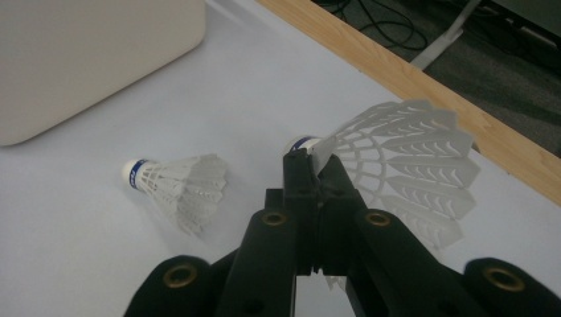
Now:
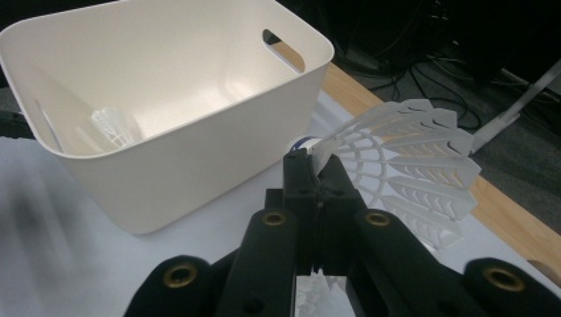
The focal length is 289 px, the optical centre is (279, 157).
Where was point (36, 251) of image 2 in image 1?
out of view
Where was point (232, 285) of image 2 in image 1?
on the gripper
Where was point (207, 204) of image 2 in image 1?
[93, 109]
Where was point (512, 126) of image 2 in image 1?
[456, 42]
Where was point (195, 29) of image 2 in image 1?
out of view
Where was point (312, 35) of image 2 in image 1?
out of view
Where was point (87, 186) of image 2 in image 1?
out of view
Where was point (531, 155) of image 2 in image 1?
[473, 69]
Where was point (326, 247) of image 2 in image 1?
on the gripper
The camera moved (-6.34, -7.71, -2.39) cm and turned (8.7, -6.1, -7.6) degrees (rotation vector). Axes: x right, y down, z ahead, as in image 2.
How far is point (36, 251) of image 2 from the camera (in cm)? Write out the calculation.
Match in image 1: out of view, so can't triangulate
Estimated depth ≈ 27.3 cm
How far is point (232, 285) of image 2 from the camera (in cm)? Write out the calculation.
Match in image 1: it moves with the camera, so can't triangulate
Estimated depth ≈ 5.2 cm
